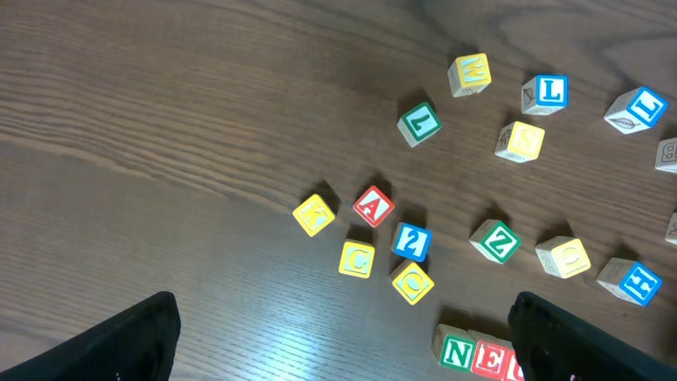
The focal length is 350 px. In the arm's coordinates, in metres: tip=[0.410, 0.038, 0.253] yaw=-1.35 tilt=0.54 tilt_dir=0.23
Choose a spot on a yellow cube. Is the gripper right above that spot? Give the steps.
Yellow cube: pixel (313, 215)
Going straight down, the gripper lands at: (340, 245)
Gap right in the image ≈ -0.026 m
Gap up in the image ≈ 0.030 m
Image right, in the arm's axes = (cos(yaw), sin(yaw)) = (cos(-1.35), sin(-1.35)) = (0.219, -0.976)
Image up, in the arm's axes = (-sin(yaw), cos(yaw)) = (0.976, 0.219)
Move = gap right · image right + gap up · image up = -0.026 · (0.219, -0.976) + 0.030 · (0.976, 0.219) = (0.024, 0.032) m
New position = tip + move = (0.410, 0.038) + (0.024, 0.032) = (0.434, 0.070) m
Length of the move = √(0.024² + 0.032²) = 0.040 m
Lined up (within 0.02 m)? 0.040 ≥ 0.02, so no
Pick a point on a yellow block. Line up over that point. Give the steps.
Yellow block: pixel (413, 284)
Going straight down, the gripper lands at: (340, 245)
Gap right in the image ≈ 0.068 m
Gap up in the image ≈ -0.034 m
Image right, in the arm's axes = (cos(yaw), sin(yaw)) = (cos(-1.35), sin(-1.35)) = (0.219, -0.976)
Image up, in the arm's axes = (-sin(yaw), cos(yaw)) = (0.976, 0.219)
Move = gap right · image right + gap up · image up = 0.068 · (0.219, -0.976) + (-0.034) · (0.976, 0.219) = (-0.018, -0.074) m
New position = tip + move = (0.410, 0.038) + (-0.018, -0.074) = (0.392, -0.036) m
Length of the move = √((-0.018)² + (-0.074)²) = 0.076 m
Lined up already (within 0.02 m)? 0.076 ≥ 0.02, so no
